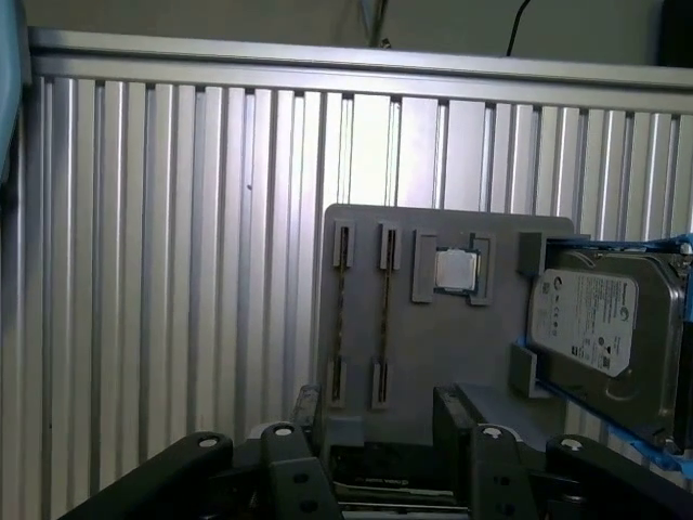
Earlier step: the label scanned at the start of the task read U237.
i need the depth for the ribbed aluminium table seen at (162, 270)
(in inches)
13.7 inches
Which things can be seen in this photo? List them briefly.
Hard drive, processor chip, two memory sticks, grey holder, ribbed surface, black gripper
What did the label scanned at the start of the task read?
The label scanned at the start read U237.
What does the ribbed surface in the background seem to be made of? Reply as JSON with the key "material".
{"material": "metal"}
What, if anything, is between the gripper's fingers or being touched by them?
Unclear; a dark object is between the fingers
